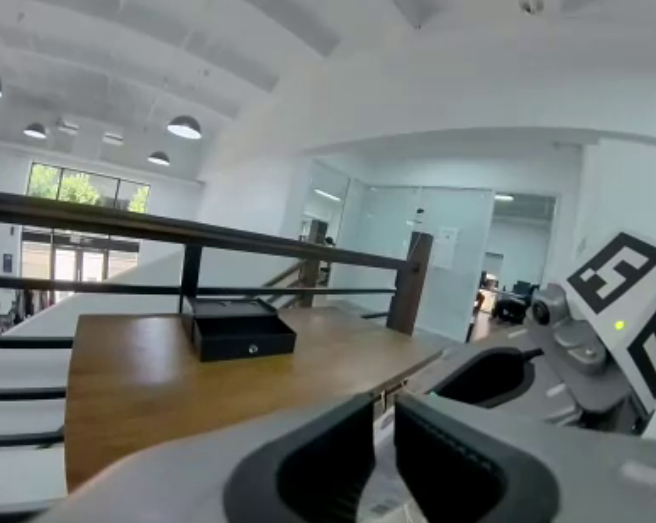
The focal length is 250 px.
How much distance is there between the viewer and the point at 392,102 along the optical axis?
2.221m

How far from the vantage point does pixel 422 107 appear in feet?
6.471

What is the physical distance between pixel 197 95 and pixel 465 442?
5.848 m

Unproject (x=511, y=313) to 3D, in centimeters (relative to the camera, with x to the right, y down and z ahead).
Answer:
(392.4, 115.7, 456.8)

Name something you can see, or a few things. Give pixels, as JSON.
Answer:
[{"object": "dark railing", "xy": [95, 227]}]

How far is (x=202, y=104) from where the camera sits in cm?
440.0

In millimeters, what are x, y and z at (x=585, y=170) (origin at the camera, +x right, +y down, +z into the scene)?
(2831, -1098, 1896)

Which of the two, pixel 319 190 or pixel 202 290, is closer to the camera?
pixel 202 290

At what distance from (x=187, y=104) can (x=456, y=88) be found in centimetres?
497.6

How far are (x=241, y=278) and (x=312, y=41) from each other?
3.090 meters

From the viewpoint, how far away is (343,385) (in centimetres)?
54.7

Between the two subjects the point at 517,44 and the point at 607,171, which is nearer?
the point at 607,171

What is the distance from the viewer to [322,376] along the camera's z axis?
0.572 meters

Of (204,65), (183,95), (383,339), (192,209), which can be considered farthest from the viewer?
(192,209)

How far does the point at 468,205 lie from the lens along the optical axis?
3.404 metres

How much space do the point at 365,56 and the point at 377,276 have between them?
10.387 feet

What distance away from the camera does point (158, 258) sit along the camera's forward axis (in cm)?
208.8

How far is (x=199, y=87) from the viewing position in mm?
4095
